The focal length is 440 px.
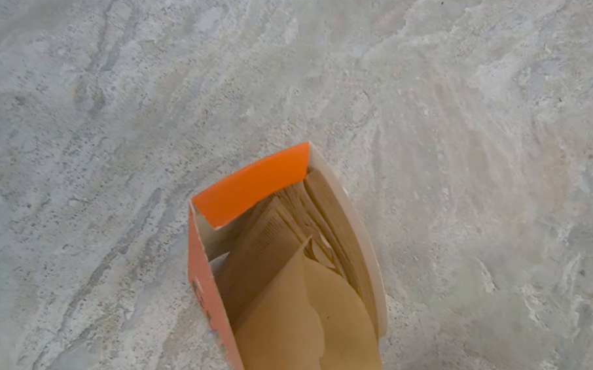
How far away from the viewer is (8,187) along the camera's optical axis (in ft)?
0.934

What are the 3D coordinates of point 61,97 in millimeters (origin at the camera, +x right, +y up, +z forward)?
(-142, 47, 310)

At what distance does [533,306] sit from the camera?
288mm

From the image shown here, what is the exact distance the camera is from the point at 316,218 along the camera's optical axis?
191mm

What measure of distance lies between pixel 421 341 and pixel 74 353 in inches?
8.07

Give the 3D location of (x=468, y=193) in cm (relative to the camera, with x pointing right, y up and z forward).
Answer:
(12.8, -0.6, 31.6)

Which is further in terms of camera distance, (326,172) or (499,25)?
(499,25)

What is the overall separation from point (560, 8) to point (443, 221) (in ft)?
0.759

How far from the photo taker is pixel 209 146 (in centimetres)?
30.8

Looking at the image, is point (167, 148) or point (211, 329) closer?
point (211, 329)

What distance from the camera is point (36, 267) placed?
0.268m

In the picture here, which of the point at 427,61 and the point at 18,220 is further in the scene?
the point at 427,61

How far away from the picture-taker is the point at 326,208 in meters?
0.190

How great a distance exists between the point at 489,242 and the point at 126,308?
24.3 centimetres

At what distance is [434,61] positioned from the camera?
35.5 centimetres

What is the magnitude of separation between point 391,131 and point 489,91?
94 mm

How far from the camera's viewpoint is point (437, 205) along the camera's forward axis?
309mm
